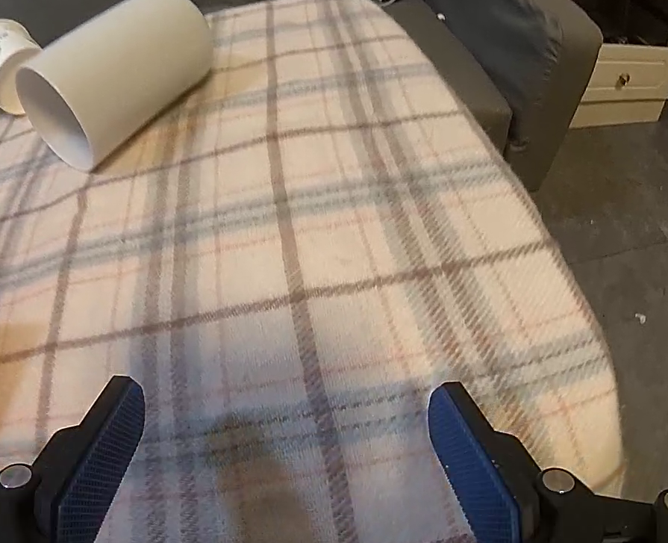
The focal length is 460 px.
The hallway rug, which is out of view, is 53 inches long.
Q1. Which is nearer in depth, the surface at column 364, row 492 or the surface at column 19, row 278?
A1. The surface at column 364, row 492

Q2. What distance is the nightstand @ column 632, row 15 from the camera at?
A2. 0.857 m

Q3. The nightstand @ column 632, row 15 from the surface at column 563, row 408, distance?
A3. 1.221 m

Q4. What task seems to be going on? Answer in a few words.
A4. Possibly picking up a fallen white cylinder

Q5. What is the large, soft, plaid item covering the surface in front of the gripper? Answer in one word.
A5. Cloth

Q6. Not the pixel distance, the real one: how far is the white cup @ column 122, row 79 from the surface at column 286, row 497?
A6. 0.197 m

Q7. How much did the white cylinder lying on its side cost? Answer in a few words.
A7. Can't tell from the photo

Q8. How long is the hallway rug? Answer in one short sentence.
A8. The hallway rug is 53 inches long.

